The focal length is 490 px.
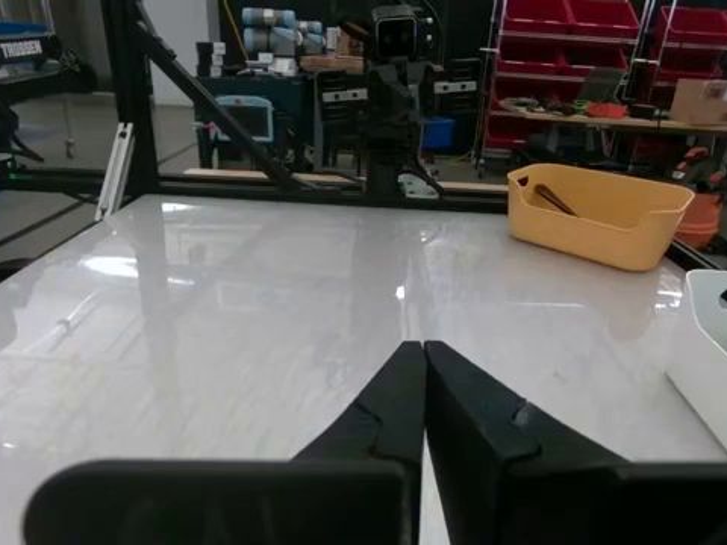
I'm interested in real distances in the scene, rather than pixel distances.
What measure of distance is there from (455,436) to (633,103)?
3.277 meters

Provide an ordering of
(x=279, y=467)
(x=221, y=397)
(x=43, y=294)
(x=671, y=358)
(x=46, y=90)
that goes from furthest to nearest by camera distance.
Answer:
(x=46, y=90), (x=43, y=294), (x=671, y=358), (x=221, y=397), (x=279, y=467)

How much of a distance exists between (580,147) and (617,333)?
3.110 meters

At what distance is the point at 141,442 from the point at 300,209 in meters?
0.461

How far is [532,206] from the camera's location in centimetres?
59.5

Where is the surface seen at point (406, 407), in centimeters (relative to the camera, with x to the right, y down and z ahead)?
(0.6, 2.0, 7.2)

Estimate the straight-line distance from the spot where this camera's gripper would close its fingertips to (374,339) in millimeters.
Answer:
294

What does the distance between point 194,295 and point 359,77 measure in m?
0.291

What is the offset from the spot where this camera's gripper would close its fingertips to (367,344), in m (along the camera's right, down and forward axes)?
(-0.009, 0.038, 0.286)

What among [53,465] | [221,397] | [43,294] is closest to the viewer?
[53,465]

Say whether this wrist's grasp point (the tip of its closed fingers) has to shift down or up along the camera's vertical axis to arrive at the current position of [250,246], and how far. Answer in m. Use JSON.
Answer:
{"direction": "up", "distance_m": 0.050}

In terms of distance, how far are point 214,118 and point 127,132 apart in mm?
119

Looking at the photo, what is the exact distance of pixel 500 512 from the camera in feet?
0.197

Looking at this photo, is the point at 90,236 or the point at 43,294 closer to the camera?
the point at 43,294

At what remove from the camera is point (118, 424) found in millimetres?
299

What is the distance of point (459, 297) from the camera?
47.6 cm

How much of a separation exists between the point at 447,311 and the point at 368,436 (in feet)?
1.301

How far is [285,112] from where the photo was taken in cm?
273.8

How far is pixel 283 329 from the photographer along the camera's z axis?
409 millimetres

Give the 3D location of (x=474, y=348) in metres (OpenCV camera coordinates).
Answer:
(0.090, 0.062, 0.396)

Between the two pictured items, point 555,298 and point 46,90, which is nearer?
point 555,298

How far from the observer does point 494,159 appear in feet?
12.050

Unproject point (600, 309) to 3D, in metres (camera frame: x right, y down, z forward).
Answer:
(0.229, 0.036, 0.467)

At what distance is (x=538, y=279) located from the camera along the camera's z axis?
0.525 metres

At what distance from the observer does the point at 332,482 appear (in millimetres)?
35

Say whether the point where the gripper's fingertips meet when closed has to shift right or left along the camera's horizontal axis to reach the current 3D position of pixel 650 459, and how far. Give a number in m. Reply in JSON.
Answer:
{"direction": "right", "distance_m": 0.163}

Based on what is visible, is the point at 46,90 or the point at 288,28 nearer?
the point at 46,90
